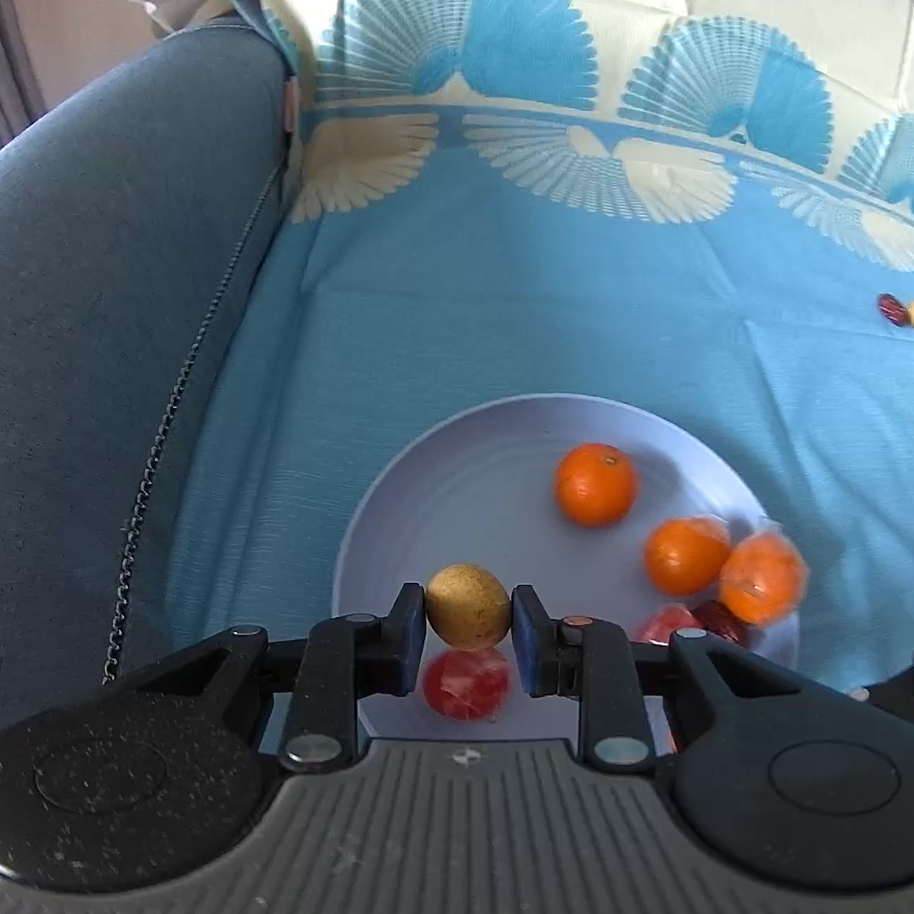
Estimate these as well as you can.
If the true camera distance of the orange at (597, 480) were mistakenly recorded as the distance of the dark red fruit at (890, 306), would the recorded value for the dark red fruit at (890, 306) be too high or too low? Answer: Too low
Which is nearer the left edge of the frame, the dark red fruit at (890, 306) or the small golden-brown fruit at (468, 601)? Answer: The small golden-brown fruit
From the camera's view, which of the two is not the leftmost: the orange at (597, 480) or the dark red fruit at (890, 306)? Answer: The dark red fruit
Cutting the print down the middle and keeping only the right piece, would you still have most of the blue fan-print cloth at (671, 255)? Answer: Yes
